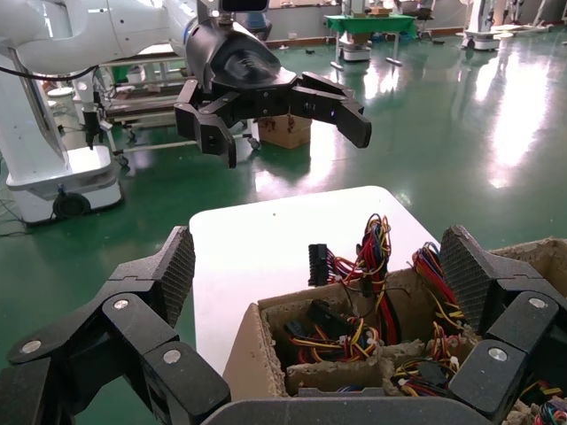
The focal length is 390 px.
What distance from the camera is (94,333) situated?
9.7cm

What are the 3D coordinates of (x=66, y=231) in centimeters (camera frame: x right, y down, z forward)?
(-121.4, 10.8, 217.2)

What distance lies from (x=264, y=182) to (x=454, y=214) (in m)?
1.226

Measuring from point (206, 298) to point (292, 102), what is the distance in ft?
1.765

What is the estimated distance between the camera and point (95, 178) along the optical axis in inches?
87.23

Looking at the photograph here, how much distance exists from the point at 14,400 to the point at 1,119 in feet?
7.281

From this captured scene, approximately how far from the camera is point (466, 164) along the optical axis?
2.806m

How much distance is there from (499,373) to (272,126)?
3258mm

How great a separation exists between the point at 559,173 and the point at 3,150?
11.109ft

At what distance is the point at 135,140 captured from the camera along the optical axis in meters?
3.284

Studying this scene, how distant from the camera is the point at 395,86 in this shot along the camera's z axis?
4.504 metres

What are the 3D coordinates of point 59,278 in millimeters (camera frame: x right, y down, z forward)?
(-1077, 319, 1861)

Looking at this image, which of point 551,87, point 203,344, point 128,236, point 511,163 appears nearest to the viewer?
point 203,344

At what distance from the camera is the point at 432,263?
0.415m

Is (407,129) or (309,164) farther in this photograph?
(407,129)

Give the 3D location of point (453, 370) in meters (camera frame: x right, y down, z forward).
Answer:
(0.143, 0.133, 0.320)

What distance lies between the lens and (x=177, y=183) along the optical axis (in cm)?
264.6

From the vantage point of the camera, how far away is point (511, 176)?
263.6cm

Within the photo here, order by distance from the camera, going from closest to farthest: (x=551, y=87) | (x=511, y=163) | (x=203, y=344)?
1. (x=203, y=344)
2. (x=511, y=163)
3. (x=551, y=87)

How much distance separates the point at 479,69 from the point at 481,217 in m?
3.461

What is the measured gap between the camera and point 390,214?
39.00 inches

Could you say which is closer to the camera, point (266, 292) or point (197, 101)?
point (197, 101)
